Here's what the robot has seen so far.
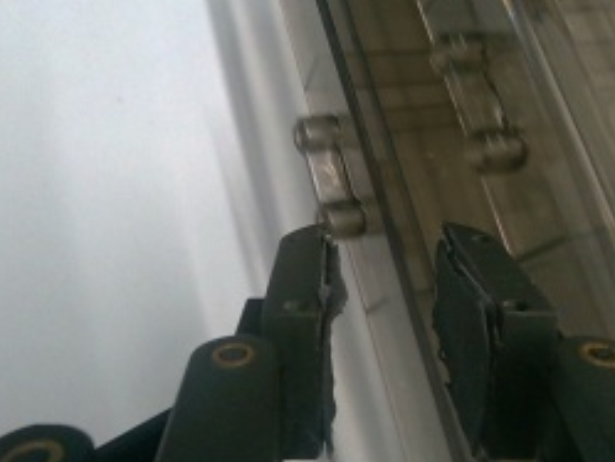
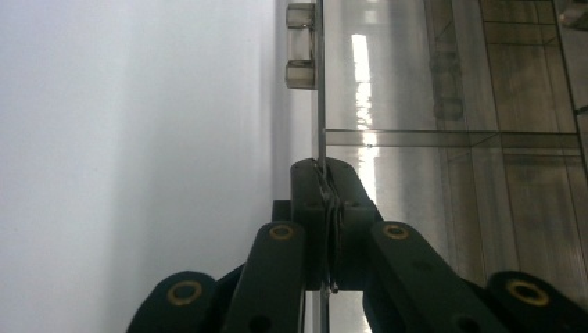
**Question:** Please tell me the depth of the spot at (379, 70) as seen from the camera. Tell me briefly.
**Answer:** Approximately 17.2cm.

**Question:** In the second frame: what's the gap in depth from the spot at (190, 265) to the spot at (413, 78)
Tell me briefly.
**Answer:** by 2.5cm

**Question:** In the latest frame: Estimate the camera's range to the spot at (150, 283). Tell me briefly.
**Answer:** Estimated at 14.4cm.

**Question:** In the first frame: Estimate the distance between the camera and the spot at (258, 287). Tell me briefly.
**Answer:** About 18.5cm.

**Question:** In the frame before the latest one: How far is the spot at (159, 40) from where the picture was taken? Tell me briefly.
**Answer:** Roughly 20.8cm.

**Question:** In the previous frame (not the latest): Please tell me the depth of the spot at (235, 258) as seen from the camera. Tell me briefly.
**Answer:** It's roughly 18.7cm from the lens.

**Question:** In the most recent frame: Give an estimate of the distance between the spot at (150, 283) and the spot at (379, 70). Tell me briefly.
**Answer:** Best guess: 16.5cm.

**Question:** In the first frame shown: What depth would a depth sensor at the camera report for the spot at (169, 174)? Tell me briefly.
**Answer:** Looks like 19.2cm.

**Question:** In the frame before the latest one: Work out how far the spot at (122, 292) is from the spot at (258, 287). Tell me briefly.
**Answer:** Roughly 4.4cm.

